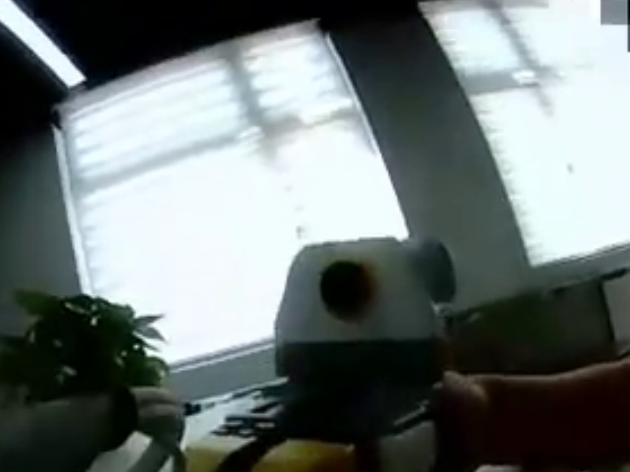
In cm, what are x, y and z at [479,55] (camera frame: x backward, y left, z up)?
(-285.3, -111.1, 119.9)

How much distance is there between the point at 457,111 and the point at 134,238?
2.041 metres

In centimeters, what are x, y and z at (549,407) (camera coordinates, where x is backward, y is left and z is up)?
(-28.0, -16.3, -10.2)

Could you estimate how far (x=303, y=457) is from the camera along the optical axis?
0.129 metres

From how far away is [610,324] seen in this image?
7.776 ft

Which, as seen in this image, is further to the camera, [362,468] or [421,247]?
[421,247]

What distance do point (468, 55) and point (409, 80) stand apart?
49.3 cm

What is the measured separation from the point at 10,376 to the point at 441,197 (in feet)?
7.466

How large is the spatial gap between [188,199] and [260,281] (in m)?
0.625

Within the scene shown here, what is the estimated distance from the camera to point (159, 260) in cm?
257.5

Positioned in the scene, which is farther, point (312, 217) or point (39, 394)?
point (312, 217)

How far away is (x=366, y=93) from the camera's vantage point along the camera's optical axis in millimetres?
2744

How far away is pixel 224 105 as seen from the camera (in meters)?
2.773

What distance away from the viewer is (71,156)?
273.3 cm

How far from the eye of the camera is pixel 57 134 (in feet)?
8.996

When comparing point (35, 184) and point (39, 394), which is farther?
point (35, 184)

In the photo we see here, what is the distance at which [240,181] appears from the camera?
2.666 m

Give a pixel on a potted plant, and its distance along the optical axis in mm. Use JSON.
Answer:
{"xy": [77, 348], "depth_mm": 842}
